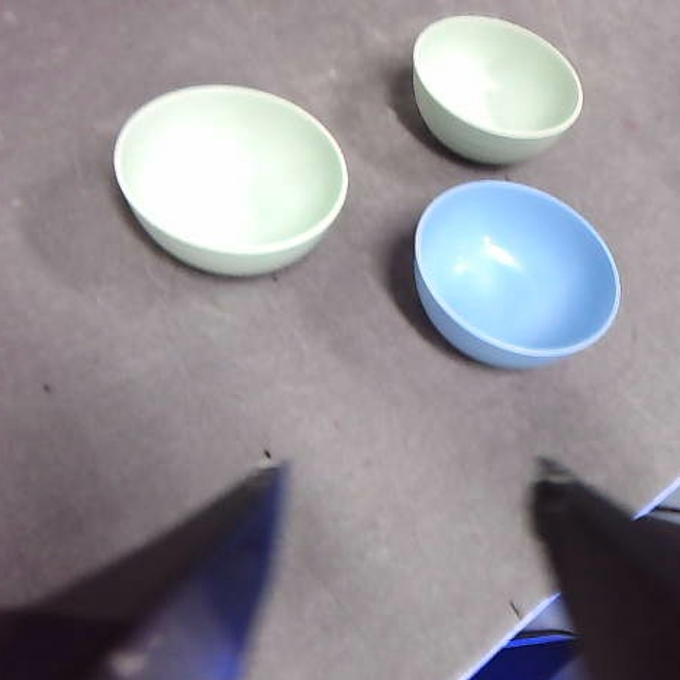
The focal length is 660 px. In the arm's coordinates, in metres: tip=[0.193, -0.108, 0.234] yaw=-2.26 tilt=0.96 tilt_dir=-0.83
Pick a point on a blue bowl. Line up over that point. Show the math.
Blue bowl: at (519, 271)
Spot straight below the gripper: (319, 666)
Gap right in the picture: about 0.124 m
Gap up in the picture: about 0.257 m
Picture right, in the arm's axes = (cos(yaw), sin(yaw)) = (cos(-2.26), sin(-2.26)) = (-0.636, -0.772)
Picture up, in the arm's axes = (-sin(yaw), cos(yaw)) = (0.772, -0.636)
Move = gap right * picture right + gap up * picture up = 0.124 * (-0.636, -0.772) + 0.257 * (0.772, -0.636) = (0.120, -0.259) m
Target = tip + move = (0.193, -0.108) + (0.120, -0.259) = (0.313, -0.367) m
Length of the move = sqrt(0.120^2 + (-0.259)^2) = 0.285 m
Already lined up (within 0.02 m)? 0.285 >= 0.02, so no
